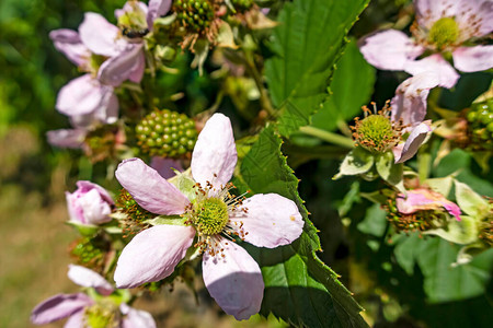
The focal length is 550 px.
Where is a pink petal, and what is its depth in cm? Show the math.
Location: (152, 255)
Edges: (115, 281), (192, 227)
Size in pixels = √((192 - 115)² + (281 - 227)²) = 94 px
Physical size ≈ 1.6 cm
Distance = focal length · physical size / size in pixels = 550 · 1.6 / 94 = 9.4 cm
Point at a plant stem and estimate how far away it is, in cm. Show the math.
Location: (329, 137)
Edges: (300, 128), (353, 144)
Size in pixels = √((353 - 300)² + (144 - 128)²) = 55 px
Physical size ≈ 1.3 cm
Distance = focal length · physical size / size in pixels = 550 · 1.3 / 55 = 13.0 cm
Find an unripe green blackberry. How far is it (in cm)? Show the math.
Location: (167, 133)
Edges: (136, 132), (196, 136)
Size in pixels = √((196 - 136)² + (136 - 132)²) = 60 px
Physical size ≈ 1.2 cm
Distance = focal length · physical size / size in pixels = 550 · 1.2 / 60 = 11.0 cm
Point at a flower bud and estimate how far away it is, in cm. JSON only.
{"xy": [89, 205], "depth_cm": 10.7}
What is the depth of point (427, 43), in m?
0.114
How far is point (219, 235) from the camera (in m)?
0.104
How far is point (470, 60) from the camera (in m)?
0.108
